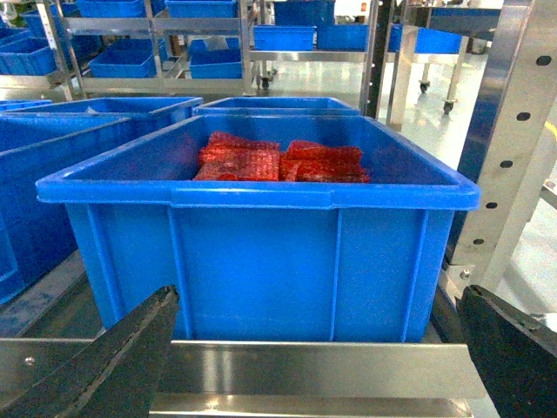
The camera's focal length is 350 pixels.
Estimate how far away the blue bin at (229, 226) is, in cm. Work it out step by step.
Real size ≈ 30.8 cm
Opposite edges: (73, 225), (448, 229)
Size in pixels = sqrt((448 - 73)^2 + (229 - 225)^2) = 375 px
Distance = focal length * real size / size in pixels = 350 * 30.8 / 375 = 28.7 cm
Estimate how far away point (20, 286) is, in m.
0.410
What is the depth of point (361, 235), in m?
0.279
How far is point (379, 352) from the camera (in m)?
0.316
